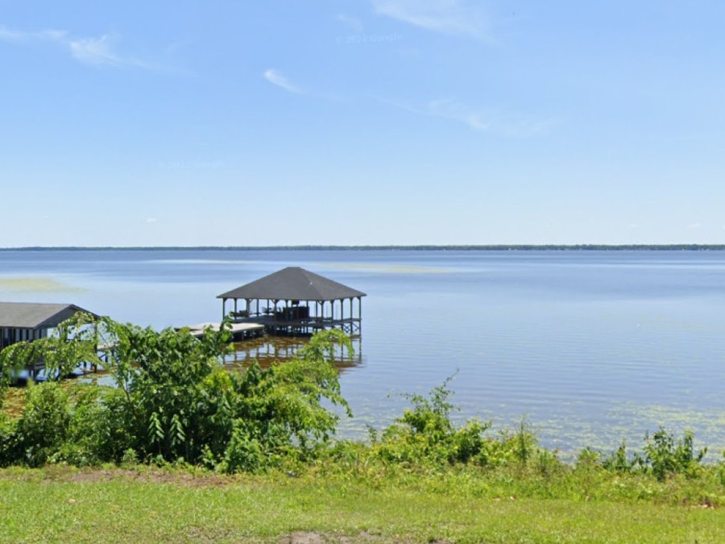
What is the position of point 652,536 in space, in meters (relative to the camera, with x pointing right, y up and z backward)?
(3.54, -3.24, -9.74)

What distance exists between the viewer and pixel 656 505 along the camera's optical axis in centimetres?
1213

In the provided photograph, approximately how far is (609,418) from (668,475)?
8.58m

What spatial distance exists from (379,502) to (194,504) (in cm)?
260

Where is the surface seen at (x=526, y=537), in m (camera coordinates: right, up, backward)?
(1.94, -3.15, -9.44)

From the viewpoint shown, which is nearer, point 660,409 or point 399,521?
point 399,521

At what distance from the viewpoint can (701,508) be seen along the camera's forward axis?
11893 millimetres

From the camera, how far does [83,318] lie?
1553 centimetres

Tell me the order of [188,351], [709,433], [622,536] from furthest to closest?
[709,433] > [188,351] > [622,536]

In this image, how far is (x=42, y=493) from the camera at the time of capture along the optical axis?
11550 millimetres

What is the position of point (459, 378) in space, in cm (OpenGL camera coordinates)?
(383, -420, -3145)

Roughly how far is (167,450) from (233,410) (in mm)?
1416

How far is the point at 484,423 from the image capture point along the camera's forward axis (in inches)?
910

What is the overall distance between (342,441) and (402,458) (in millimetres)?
4376

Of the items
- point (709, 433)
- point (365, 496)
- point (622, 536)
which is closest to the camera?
point (622, 536)

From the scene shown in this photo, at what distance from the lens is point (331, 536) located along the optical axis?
31.5 ft

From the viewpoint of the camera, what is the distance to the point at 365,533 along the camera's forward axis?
969 centimetres

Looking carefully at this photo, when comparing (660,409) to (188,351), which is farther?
(660,409)

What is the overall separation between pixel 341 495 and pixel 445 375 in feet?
68.4

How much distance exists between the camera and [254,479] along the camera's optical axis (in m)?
13.2

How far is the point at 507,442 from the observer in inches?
692

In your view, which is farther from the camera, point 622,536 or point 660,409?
point 660,409

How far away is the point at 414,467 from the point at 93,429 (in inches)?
242
